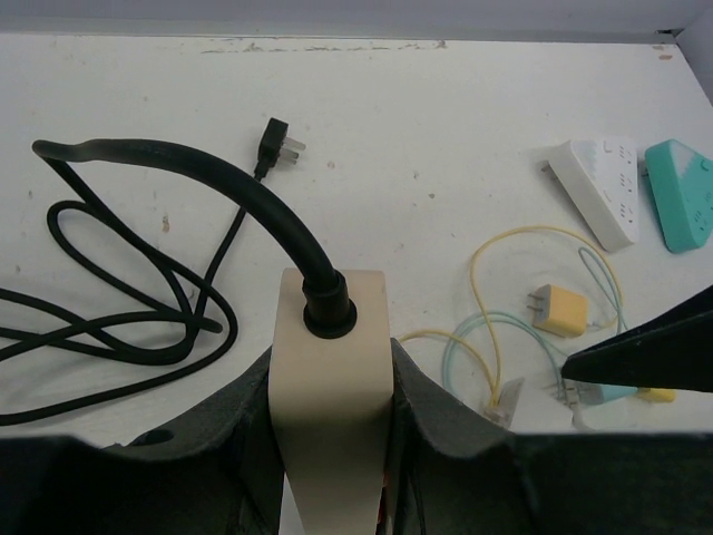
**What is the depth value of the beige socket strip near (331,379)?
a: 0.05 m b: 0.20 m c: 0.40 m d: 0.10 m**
d

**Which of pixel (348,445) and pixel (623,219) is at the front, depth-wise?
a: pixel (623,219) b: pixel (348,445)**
b

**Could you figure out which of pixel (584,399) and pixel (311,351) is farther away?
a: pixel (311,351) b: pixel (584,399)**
b

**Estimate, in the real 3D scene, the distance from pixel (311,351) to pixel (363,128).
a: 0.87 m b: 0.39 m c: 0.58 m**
b

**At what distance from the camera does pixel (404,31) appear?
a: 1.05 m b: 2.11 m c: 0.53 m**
c

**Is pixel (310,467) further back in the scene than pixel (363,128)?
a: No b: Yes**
a

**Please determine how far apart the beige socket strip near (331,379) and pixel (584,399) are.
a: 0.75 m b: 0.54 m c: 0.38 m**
c

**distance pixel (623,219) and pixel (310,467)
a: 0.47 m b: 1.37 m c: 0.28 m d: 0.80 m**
a

